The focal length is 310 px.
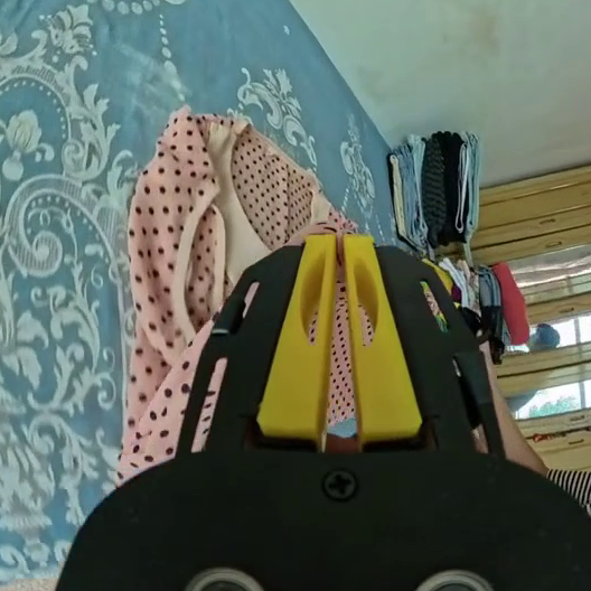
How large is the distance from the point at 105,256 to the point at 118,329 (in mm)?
88

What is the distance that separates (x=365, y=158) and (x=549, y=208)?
178.4 cm

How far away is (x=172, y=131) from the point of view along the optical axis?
0.384m

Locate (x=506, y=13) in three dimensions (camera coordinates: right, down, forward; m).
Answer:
(0.818, -1.106, 0.725)

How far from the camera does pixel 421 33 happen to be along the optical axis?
91.0 centimetres

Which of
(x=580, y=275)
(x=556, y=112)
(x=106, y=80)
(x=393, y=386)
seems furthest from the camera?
(x=580, y=275)

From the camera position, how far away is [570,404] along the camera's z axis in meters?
1.763

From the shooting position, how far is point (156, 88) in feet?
1.341

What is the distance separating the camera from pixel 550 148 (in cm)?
161.8

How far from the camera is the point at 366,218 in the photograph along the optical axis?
3.820 ft

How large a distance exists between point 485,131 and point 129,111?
1.987m

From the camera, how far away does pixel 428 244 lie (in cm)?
156.0

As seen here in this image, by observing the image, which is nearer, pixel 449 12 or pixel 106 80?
pixel 106 80

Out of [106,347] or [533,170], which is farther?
[533,170]

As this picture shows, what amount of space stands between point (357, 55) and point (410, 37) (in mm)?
241

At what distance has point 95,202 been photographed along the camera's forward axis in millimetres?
340

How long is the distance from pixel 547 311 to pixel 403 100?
1902 mm

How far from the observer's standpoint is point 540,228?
1917 mm

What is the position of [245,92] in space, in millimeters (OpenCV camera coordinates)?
(-123, -442, 601)

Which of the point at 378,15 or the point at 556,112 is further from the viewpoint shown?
the point at 556,112

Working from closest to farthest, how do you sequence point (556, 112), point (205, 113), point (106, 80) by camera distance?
1. point (106, 80)
2. point (205, 113)
3. point (556, 112)

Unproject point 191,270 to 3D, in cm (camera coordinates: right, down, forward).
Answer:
(-14.6, -3.3, 43.3)

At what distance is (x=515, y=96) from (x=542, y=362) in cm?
190.5
